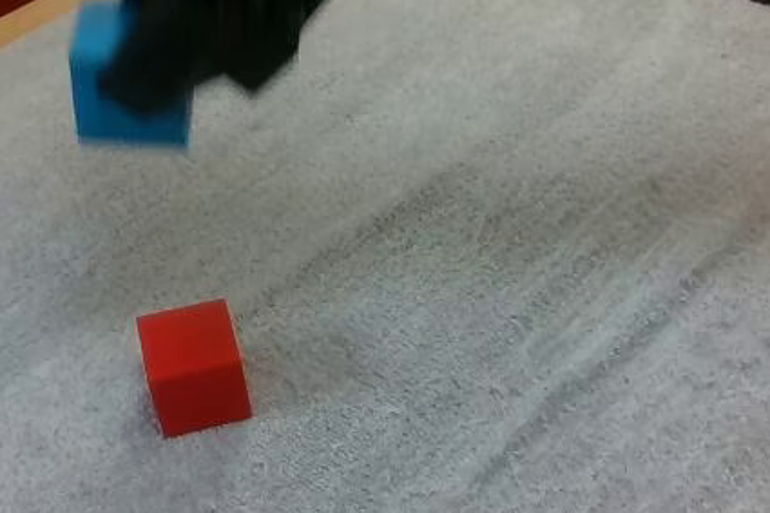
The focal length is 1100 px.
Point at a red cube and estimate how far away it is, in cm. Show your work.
Position in the image: (196, 365)
Edge pixels: (181, 307), (206, 428)
Size in pixels = √((206 - 181)² + (428 - 307)²) = 124 px
Real size ≈ 5.4 cm
Depth = focal length · real size / size in pixels = 1100 · 5.4 / 124 = 47.9 cm
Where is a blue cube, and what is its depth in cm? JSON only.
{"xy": [118, 120], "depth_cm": 39.8}
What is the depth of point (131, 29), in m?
0.36
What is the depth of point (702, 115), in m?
0.63
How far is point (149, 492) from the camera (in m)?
0.46
